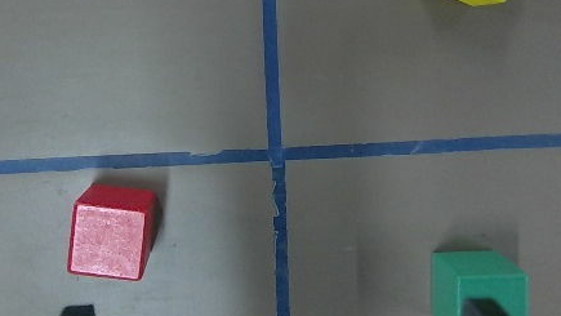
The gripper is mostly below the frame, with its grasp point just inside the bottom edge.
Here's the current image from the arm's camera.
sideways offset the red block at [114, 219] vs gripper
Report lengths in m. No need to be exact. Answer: 0.09 m left.
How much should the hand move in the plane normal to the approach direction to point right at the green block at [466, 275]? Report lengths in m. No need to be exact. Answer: 0.14 m right, then 0.09 m down.
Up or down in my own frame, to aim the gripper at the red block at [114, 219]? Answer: Down.
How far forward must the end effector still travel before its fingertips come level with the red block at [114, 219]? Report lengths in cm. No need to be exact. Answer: 22 cm.
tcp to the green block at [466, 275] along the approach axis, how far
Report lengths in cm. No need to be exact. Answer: 23 cm.
